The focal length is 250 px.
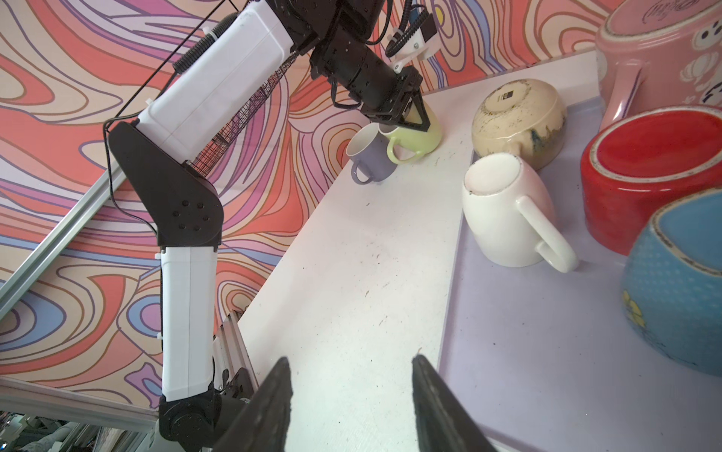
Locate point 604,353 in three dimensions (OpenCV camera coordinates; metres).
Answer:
(0.208, 0.097, 0.203)

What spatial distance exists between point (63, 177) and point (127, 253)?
0.17 meters

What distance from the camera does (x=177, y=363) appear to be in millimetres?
320

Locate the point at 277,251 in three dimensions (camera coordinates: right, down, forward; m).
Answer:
(-0.197, 0.069, 0.719)

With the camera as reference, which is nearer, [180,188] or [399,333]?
[180,188]

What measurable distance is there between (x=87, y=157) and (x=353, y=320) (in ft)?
1.90

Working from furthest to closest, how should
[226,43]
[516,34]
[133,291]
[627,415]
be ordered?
1. [133,291]
2. [516,34]
3. [226,43]
4. [627,415]

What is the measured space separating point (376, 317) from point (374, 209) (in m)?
0.21

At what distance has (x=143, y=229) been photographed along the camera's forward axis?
21.77 inches

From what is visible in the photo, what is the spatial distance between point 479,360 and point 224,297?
616 millimetres

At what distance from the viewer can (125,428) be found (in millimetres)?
575

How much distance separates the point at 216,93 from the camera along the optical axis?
0.879 feet

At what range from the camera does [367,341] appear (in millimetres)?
356

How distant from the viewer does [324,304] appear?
456mm

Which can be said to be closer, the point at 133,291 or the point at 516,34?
the point at 516,34

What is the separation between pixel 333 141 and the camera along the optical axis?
754 millimetres

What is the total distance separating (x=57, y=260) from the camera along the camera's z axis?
49.0 centimetres
